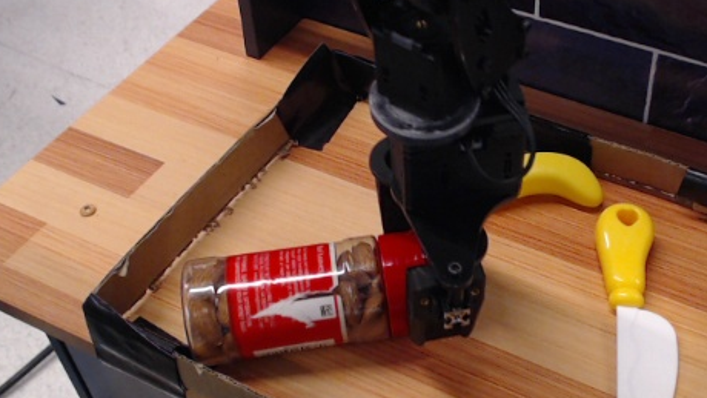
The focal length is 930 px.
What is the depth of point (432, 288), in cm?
35.6
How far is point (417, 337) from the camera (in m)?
0.389
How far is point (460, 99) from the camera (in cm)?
31.8
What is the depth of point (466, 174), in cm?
34.8
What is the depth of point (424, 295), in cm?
35.4
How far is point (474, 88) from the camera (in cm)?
30.7
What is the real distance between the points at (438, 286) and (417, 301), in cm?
1.1
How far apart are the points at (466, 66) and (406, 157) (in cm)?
5.1
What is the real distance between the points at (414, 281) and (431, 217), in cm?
2.6
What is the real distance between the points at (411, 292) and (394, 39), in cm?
10.9
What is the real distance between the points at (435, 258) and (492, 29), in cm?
9.1
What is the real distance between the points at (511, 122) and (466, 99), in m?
0.020
